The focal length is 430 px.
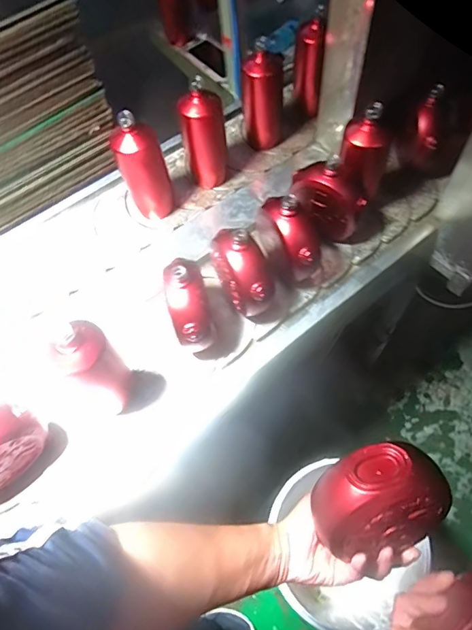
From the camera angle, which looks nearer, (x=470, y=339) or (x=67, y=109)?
(x=470, y=339)

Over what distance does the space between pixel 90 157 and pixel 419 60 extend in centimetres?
127.3

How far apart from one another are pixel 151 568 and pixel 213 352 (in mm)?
391

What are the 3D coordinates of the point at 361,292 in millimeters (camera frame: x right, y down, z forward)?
(215, -39, 729)

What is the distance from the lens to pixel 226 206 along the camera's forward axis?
827 millimetres

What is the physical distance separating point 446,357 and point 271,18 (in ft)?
3.88

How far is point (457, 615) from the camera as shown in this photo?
0.34 meters

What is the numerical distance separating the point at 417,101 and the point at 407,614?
839mm

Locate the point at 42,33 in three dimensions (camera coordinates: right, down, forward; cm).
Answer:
(-58.8, -85.5, 129.3)

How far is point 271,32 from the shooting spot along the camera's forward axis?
4.270 ft

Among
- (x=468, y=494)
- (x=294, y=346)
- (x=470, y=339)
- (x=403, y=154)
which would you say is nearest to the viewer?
(x=294, y=346)

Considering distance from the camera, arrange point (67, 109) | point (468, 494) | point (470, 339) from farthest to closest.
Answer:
point (67, 109), point (470, 339), point (468, 494)

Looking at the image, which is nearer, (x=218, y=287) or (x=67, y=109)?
(x=218, y=287)

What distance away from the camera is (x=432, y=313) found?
1.26 metres

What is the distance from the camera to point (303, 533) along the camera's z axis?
46.5 cm

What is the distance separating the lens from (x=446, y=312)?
4.128 feet

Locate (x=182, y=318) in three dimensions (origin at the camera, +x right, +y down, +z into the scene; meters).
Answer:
(-0.077, 0.005, 0.612)

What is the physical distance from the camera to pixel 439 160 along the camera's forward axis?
82.5cm

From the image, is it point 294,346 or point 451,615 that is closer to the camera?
point 451,615

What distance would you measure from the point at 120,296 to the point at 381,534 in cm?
55.3

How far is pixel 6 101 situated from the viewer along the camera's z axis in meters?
1.38

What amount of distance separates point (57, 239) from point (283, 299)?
17.87 inches

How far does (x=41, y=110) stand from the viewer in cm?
146.7
